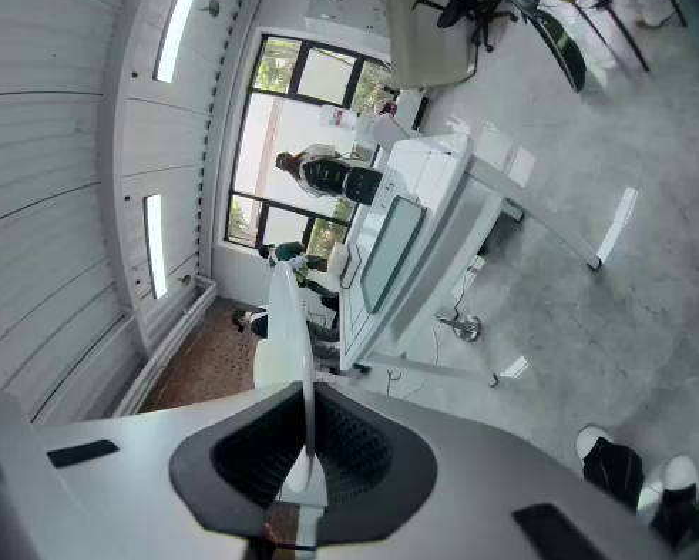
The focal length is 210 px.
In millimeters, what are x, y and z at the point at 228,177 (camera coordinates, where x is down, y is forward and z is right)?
(-1692, 2967, -1913)

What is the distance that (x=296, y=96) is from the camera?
255.8cm

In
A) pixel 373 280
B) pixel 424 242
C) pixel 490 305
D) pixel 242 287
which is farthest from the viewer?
pixel 242 287

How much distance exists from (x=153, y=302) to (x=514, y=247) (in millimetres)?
3882

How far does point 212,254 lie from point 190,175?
1.52 meters

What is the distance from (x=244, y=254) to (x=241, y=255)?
7.0 cm

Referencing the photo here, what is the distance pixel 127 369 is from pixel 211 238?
2.46 metres

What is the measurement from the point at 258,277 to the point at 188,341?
1.68 meters

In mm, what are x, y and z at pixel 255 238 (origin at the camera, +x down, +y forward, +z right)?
(-770, 3670, -1705)

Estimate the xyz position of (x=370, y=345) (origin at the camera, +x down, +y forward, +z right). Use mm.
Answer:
(219, 713, 74)

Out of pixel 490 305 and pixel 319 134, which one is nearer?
pixel 490 305

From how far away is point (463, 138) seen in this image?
411mm

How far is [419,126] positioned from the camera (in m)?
2.67

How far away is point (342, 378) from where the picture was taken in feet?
9.33

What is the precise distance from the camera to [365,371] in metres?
2.49

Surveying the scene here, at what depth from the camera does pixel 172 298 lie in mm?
2784

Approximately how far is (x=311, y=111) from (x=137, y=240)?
9.648 feet

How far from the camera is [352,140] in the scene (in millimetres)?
2991

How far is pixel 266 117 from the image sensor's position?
2.69 meters

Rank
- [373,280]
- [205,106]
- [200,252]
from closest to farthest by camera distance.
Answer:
[373,280]
[205,106]
[200,252]

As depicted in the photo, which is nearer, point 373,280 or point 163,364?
point 373,280

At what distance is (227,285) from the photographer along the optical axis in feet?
12.58
